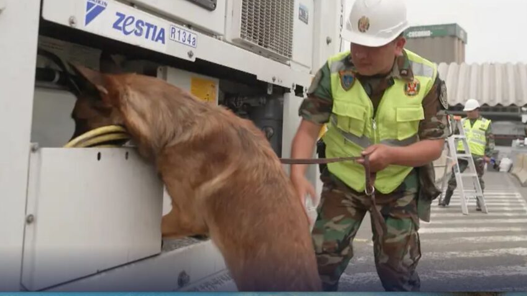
The distance from the white helmet seen at (376, 18) to the camouflage trousers seen at (347, 223) is 1.0 metres.
Measured from the camera, the man in camouflage uniform seen at (382, 156) is 2.8 metres away.
The estimated depth of the camouflage trousers seen at (347, 223) from the camera is 3.0 metres.
The Euclidean distance from the man in camouflage uniform seen at (382, 156) to the point at (407, 187) measures 0.4 metres.
Of the point at (407, 187) and the point at (10, 65), the one farther from the camera is the point at (407, 187).
For the point at (423, 108) versus the point at (163, 183), closer to the camera is the point at (163, 183).
The Euclidean distance from the point at (10, 65) to the point at (423, 108) measures 1.8 metres.
The photo places the white helmet seen at (376, 18) at a depth of 2.7 metres.
